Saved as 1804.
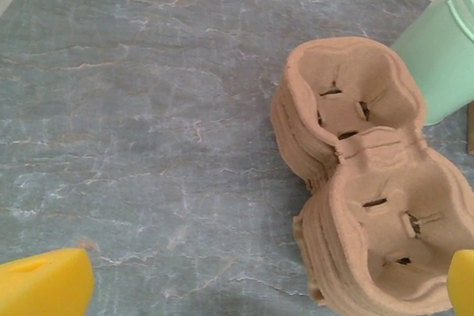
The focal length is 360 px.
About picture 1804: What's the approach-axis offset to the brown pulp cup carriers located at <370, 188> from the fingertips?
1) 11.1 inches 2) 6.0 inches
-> 2) 6.0 inches
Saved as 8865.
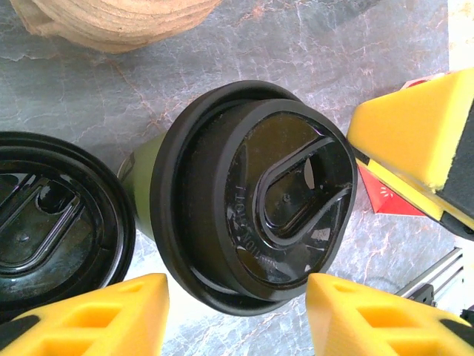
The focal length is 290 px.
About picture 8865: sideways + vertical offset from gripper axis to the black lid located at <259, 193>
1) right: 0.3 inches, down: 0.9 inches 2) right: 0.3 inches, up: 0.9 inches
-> 2) right: 0.3 inches, up: 0.9 inches
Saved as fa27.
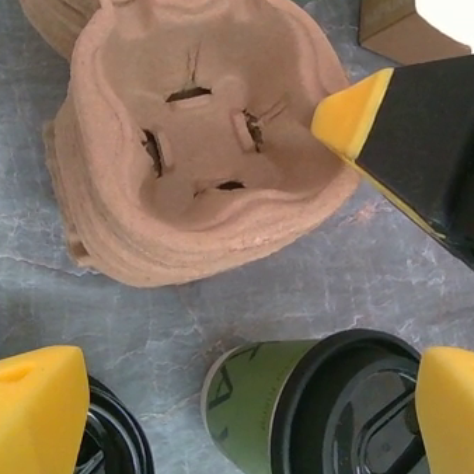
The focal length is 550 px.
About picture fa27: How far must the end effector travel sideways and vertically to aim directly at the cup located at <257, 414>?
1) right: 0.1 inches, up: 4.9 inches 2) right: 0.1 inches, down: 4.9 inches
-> 2) right: 0.1 inches, down: 4.9 inches
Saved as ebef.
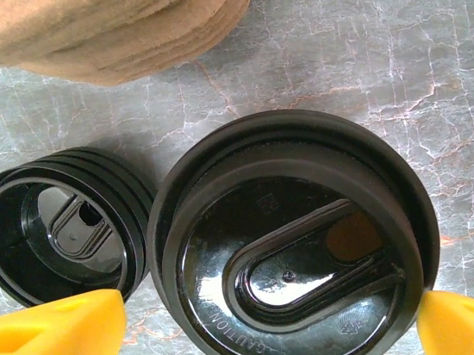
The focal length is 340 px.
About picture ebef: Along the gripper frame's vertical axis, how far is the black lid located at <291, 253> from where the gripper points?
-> up: 0.5 inches
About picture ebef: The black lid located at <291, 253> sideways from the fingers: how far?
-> right: 0.2 inches
